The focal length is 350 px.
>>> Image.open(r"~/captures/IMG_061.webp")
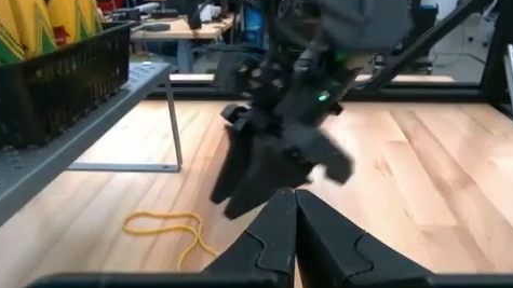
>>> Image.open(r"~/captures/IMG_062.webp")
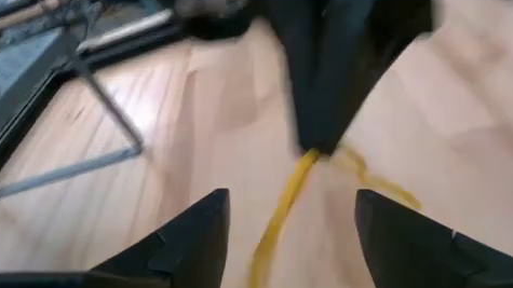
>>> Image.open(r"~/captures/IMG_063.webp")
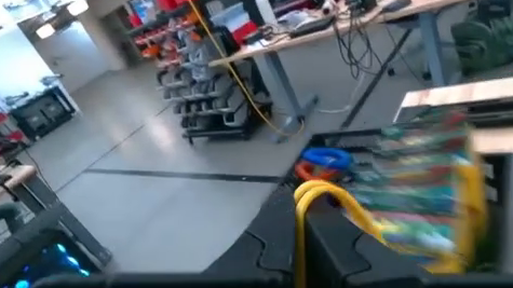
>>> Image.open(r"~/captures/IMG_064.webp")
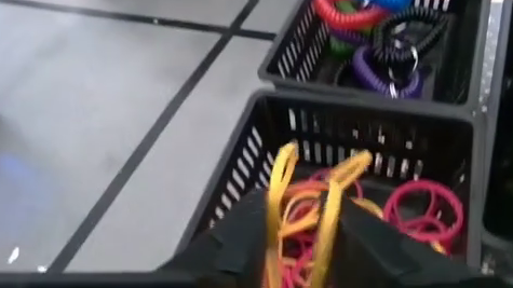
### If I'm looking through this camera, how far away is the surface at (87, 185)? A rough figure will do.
around 60 inches

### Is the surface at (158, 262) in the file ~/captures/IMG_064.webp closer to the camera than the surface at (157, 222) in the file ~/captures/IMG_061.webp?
no

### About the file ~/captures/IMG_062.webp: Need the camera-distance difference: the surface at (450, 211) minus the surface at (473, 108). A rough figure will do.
around -2 inches

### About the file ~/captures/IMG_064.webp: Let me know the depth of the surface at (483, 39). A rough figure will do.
around 7 inches

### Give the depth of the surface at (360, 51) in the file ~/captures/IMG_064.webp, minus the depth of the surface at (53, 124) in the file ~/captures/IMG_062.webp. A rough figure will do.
-10 inches

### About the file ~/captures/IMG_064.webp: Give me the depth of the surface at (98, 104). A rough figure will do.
around 73 inches

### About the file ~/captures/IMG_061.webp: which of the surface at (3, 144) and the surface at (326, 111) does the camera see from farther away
the surface at (326, 111)

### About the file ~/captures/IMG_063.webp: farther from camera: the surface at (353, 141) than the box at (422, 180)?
yes

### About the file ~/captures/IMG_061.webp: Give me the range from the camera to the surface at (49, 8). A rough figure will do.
around 9 inches

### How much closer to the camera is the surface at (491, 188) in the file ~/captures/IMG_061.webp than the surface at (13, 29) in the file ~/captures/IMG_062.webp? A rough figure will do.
53 inches

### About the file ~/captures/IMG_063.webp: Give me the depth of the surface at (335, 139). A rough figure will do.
around 18 inches

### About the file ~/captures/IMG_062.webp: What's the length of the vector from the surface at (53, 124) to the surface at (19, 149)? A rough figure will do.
around 2 inches

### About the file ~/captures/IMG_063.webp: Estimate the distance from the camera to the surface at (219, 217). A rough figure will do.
around 90 inches

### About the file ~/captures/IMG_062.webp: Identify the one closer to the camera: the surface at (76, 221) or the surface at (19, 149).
the surface at (76, 221)

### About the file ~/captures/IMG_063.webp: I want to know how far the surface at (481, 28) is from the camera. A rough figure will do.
around 85 inches

